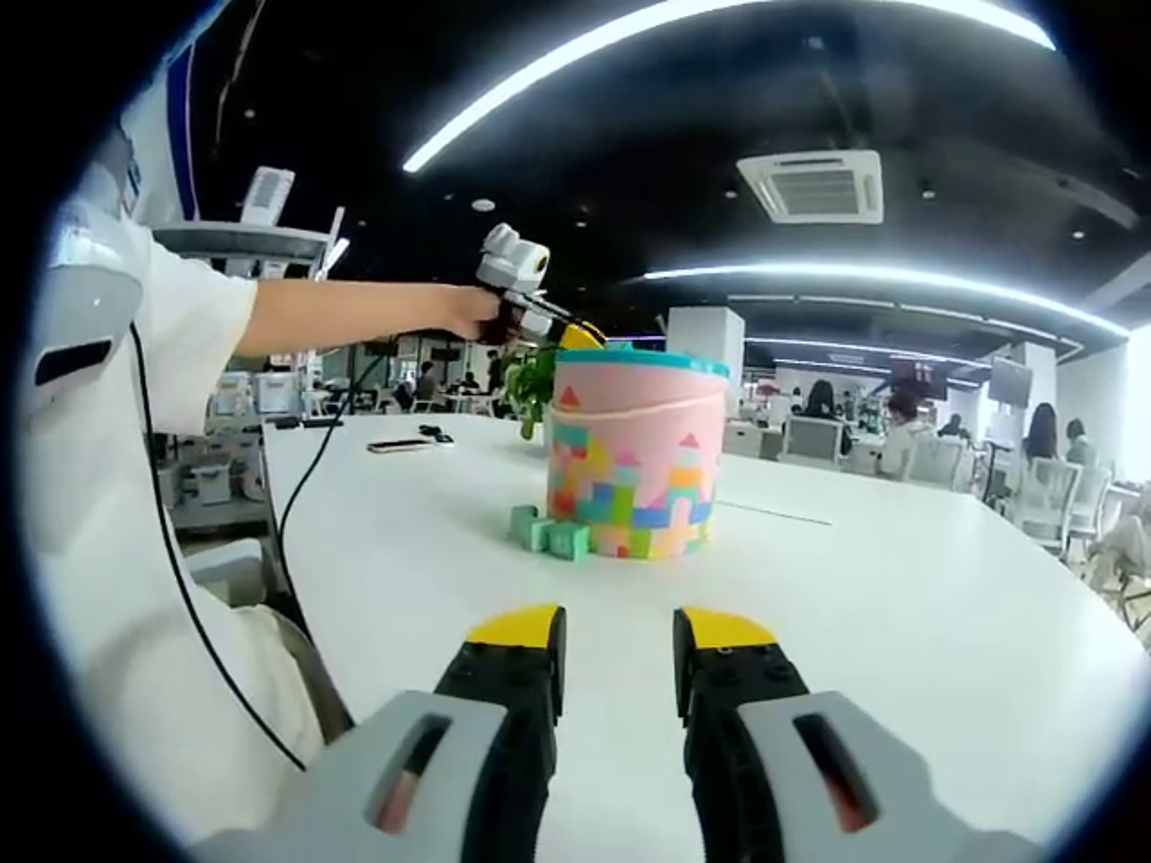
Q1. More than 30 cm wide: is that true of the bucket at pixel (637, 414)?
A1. nope

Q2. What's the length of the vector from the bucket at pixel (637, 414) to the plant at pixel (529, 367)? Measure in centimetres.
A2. ~54.7 cm

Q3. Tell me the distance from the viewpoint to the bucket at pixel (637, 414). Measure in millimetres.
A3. It's about 347 mm away.

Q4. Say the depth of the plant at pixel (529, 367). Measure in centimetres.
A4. That's 83.8 cm.

